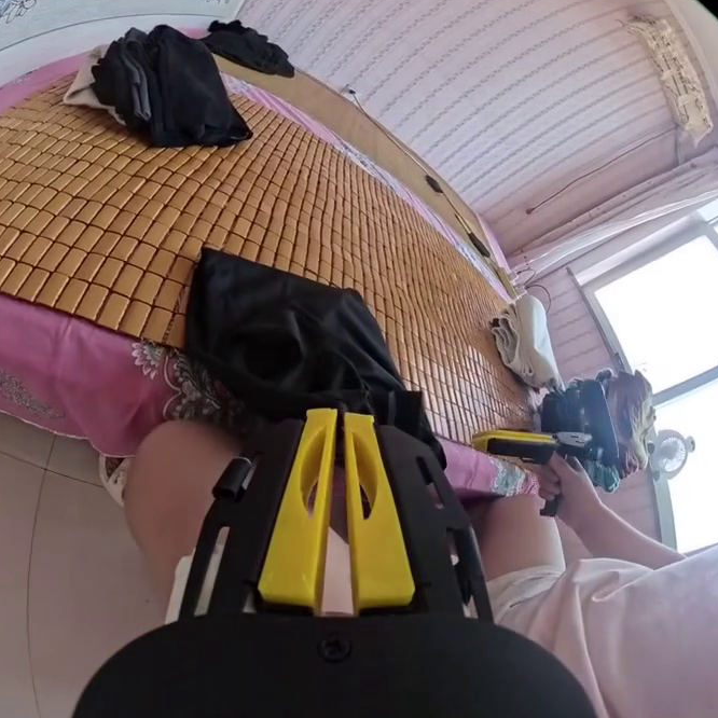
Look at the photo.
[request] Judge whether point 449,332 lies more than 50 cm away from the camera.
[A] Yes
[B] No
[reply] A
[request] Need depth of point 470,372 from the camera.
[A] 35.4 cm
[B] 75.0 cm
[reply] B
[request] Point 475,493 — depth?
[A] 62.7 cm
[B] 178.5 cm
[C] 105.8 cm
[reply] A
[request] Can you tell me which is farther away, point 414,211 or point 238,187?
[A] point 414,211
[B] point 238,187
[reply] A
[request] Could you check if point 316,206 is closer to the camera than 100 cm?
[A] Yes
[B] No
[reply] A
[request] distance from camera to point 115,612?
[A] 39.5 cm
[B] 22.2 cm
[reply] A
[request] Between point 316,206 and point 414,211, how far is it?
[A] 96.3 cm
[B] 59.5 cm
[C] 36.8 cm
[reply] B
